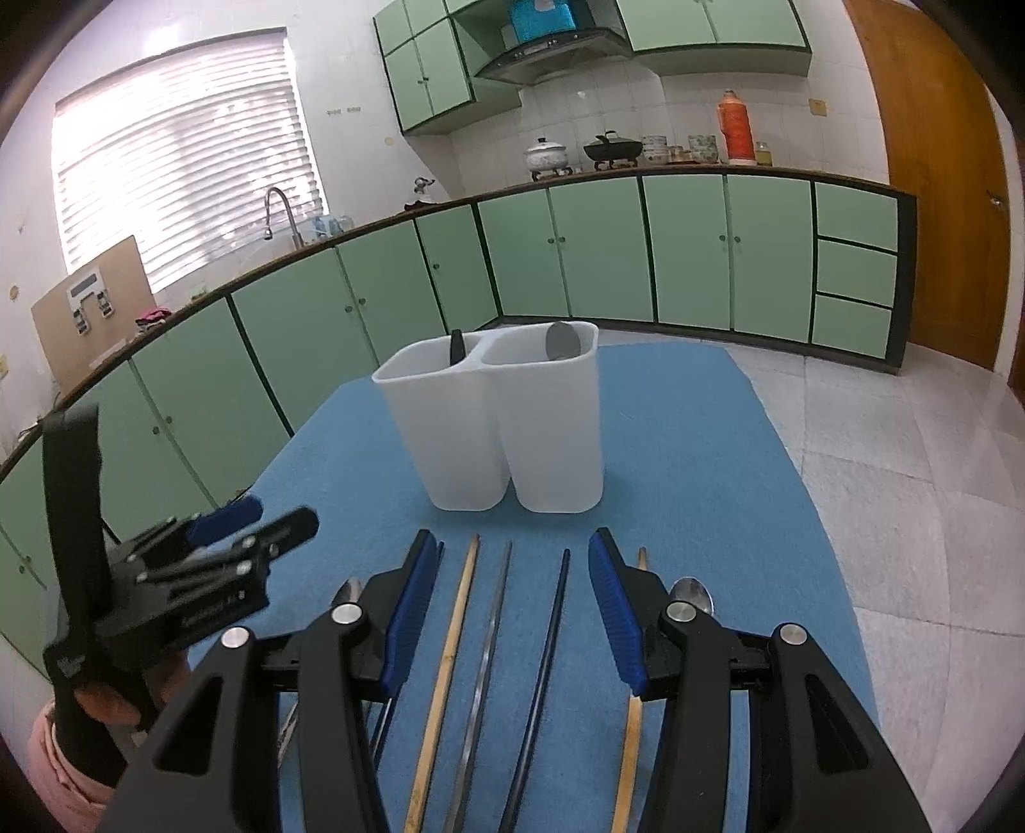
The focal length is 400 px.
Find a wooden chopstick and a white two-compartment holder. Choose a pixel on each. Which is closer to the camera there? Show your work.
Wooden chopstick: at (448, 653), depth ≈ 20.2 cm
White two-compartment holder: at (506, 423), depth ≈ 24.4 cm
Comparison: 20.2 < 24.4
Closer to the camera: wooden chopstick
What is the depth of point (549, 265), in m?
1.83
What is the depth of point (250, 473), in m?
1.27
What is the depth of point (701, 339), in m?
1.59
